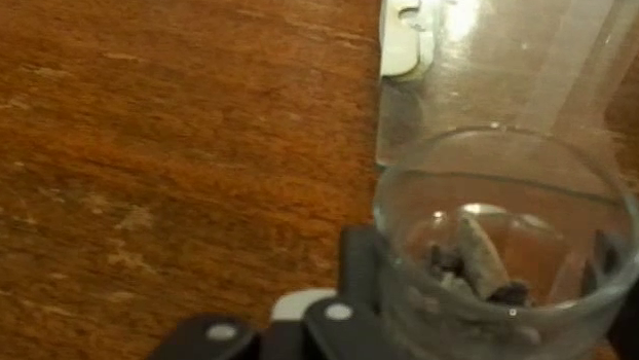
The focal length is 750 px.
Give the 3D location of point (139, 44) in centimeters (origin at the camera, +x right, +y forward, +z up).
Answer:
(-7.4, 31.5, 5.6)

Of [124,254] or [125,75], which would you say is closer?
[124,254]

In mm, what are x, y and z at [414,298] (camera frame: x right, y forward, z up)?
(18, 140, -22)

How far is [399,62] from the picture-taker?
0.246m

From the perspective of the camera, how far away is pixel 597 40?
33.1cm

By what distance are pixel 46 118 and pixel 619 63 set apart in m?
0.233

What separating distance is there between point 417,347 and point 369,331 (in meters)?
0.033

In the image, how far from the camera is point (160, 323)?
211 millimetres

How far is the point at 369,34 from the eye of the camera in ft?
1.077

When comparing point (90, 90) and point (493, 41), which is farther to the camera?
point (493, 41)

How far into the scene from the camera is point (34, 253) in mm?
228

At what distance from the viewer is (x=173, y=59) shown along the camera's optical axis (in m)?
0.307

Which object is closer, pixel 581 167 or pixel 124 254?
pixel 581 167

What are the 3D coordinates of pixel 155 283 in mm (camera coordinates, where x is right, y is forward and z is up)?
(-48, 221, -30)

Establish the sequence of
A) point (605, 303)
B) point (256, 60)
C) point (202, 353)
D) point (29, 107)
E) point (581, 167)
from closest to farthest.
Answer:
point (202, 353), point (605, 303), point (581, 167), point (29, 107), point (256, 60)

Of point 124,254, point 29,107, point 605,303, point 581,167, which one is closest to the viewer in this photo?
point 605,303

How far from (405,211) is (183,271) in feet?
0.280

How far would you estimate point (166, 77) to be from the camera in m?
0.298

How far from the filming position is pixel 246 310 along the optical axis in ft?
0.708

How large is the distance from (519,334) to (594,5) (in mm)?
262

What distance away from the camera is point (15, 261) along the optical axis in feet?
0.741

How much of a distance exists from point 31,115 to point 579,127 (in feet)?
0.667
